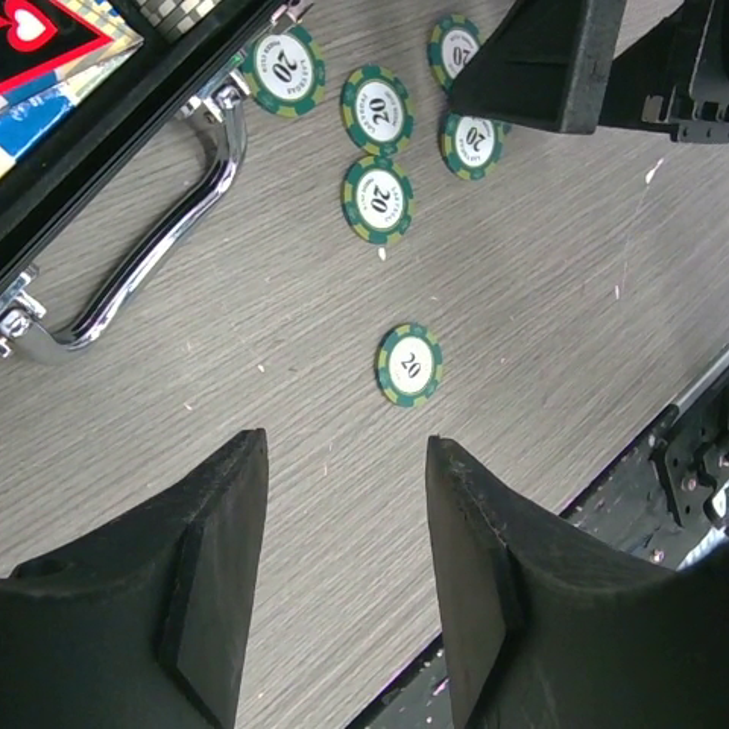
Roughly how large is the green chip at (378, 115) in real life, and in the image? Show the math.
Real size ~ 3.9 cm
Endpoints: (378, 66), (378, 154)
Size in the image = 154 - 66 = 88 px
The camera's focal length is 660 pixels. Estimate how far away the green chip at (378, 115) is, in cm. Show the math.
Distance = focal length * real size / size in the image = 660 * 3.9 / 88 = 29.2 cm
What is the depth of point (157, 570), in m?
0.071
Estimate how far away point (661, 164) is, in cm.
43.5
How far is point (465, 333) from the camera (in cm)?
34.0
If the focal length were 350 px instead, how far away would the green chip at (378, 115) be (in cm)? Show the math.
Distance = focal length * real size / size in the image = 350 * 3.9 / 88 = 15.5 cm
